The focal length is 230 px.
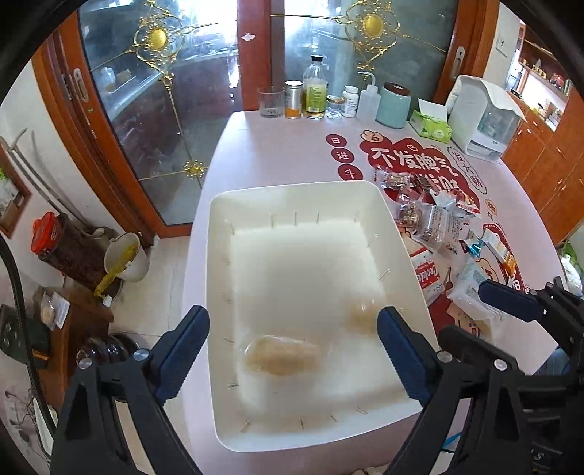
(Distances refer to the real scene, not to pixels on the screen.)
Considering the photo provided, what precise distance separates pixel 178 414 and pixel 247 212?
1.03 meters

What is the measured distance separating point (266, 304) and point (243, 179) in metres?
0.26

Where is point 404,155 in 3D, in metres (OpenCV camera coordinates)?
(0.305, -0.246, 0.513)

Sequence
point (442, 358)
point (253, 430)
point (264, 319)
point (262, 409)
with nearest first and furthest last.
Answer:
point (442, 358)
point (253, 430)
point (262, 409)
point (264, 319)

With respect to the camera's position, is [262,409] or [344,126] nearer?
[262,409]

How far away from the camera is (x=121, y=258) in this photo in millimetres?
990

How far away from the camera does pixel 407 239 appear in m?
0.35

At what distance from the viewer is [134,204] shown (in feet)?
3.10

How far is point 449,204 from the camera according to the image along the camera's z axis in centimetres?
36.5

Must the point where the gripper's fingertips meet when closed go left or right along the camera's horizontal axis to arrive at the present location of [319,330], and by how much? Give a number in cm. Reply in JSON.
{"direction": "right", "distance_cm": 3.9}

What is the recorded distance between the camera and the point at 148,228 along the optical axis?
1113 mm

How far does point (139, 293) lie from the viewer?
1029mm

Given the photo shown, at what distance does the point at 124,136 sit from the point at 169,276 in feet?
2.50

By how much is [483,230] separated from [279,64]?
722mm

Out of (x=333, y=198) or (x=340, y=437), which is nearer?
(x=340, y=437)

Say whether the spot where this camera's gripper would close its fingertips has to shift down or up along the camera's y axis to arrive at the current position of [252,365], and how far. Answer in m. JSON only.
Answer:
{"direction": "down", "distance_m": 0.118}

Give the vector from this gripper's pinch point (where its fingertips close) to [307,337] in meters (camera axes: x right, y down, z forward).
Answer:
(0.023, 0.085, 0.152)

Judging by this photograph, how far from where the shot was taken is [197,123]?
2.213ft

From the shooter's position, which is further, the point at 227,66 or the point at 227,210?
the point at 227,66

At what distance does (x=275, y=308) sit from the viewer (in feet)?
0.99

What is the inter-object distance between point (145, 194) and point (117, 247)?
38.9cm

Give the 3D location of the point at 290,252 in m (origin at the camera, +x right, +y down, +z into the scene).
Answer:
(-0.001, 0.008, 0.349)

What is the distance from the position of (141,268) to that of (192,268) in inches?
38.41

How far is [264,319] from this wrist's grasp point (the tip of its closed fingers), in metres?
0.18

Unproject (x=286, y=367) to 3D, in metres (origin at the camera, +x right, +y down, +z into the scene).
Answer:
(-0.006, 0.154, 0.259)

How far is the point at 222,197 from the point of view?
0.974ft

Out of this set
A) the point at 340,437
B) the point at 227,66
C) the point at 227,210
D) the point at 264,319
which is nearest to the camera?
the point at 340,437
